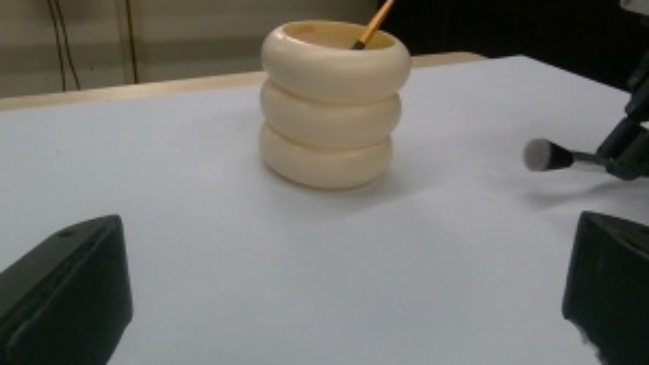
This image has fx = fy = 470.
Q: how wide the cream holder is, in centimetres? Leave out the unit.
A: 9
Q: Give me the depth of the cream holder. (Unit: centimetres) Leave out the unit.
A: 29
